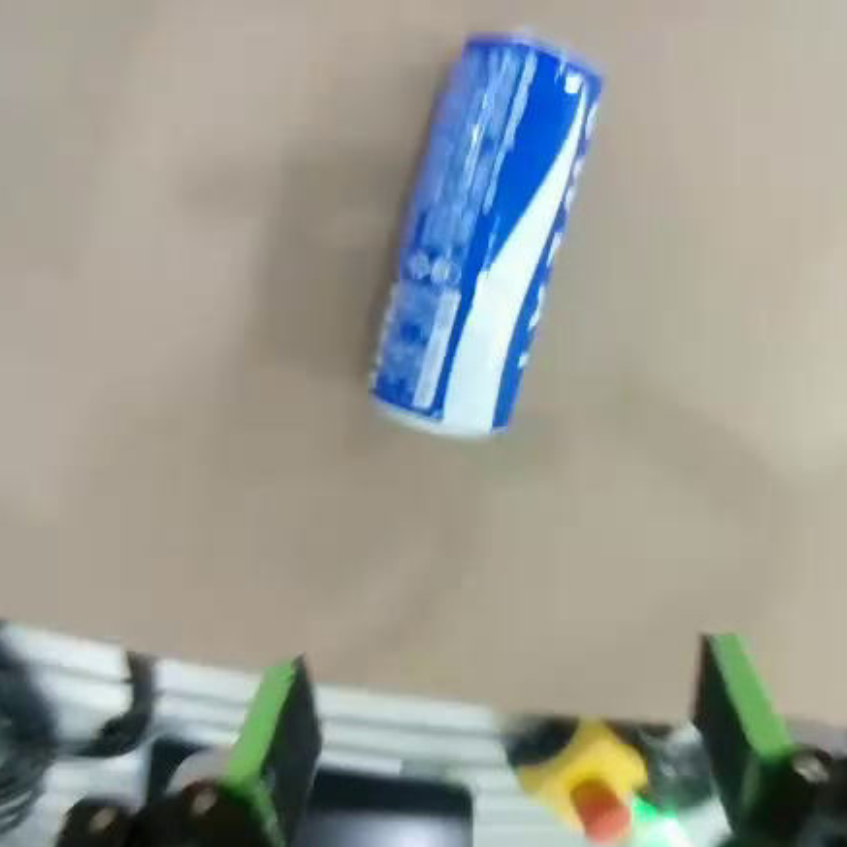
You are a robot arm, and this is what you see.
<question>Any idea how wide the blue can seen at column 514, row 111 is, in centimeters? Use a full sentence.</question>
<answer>The physical width of the blue can seen at column 514, row 111 comes out to 5.1 cm.</answer>
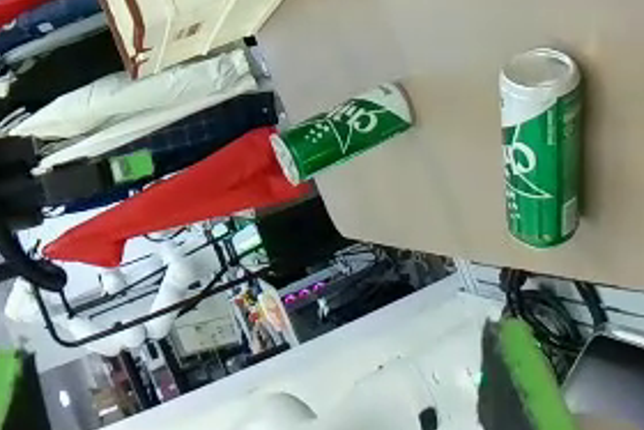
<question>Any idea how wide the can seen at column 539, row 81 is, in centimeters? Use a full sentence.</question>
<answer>The physical width of the can seen at column 539, row 81 comes out to 5.0 cm.</answer>
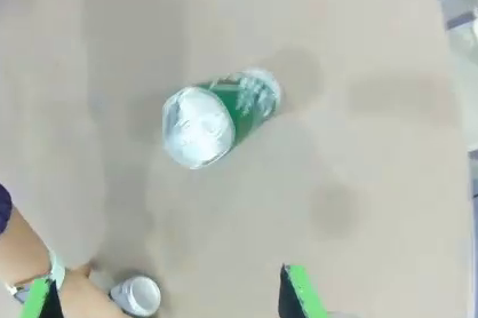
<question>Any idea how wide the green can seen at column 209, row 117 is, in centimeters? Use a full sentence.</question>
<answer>The physical width of the green can seen at column 209, row 117 comes out to 4.5 cm.</answer>
